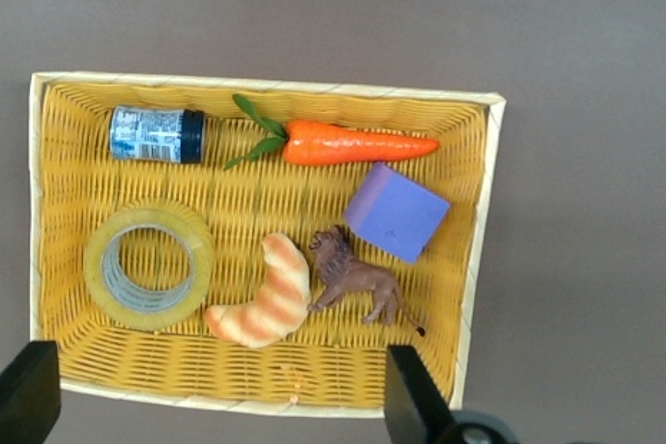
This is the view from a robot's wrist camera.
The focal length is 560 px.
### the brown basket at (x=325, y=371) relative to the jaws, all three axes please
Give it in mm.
71 mm to the right / 180 mm down / 330 mm forward

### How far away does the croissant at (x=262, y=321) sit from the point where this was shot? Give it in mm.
about 510 mm

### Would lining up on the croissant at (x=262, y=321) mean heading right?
yes

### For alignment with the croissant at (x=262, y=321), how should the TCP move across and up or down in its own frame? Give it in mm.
13 mm to the right / 132 mm down

